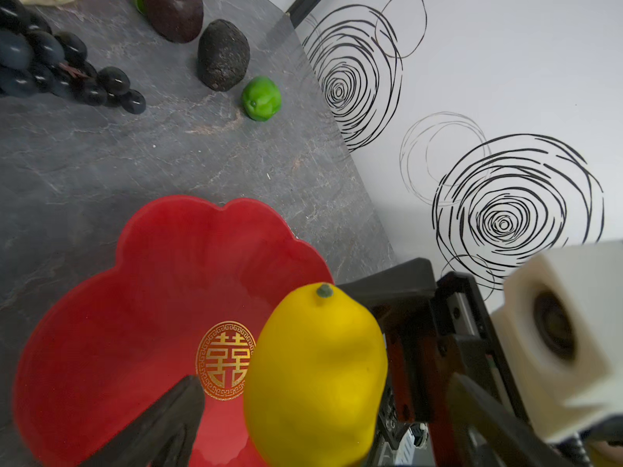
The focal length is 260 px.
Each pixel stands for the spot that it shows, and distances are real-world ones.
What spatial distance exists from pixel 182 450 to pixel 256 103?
35.6cm

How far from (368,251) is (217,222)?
0.364 metres

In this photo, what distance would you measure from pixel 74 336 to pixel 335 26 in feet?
2.549

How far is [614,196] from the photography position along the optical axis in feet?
1.542

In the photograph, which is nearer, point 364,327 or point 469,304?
point 364,327

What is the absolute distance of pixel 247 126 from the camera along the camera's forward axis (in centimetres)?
37.6

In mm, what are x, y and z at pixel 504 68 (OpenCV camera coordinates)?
(396, -317, 513)

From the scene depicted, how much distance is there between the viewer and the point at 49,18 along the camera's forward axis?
0.227 m

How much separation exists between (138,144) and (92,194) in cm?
6.4

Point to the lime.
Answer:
(261, 98)

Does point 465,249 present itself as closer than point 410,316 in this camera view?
No

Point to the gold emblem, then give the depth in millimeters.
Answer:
(225, 359), 231 millimeters

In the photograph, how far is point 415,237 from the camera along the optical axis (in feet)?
2.203

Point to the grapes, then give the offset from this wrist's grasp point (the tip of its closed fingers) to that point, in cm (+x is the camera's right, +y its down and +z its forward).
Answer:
(16,53), offset (-16.9, -14.5, 6.2)

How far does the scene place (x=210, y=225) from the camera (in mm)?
227

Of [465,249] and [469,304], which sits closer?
[469,304]

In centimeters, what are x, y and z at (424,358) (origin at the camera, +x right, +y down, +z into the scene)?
(6.7, 7.0, 15.1)

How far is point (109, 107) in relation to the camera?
23.7 centimetres

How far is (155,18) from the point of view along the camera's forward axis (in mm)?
288

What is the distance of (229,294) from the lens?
25.7 centimetres
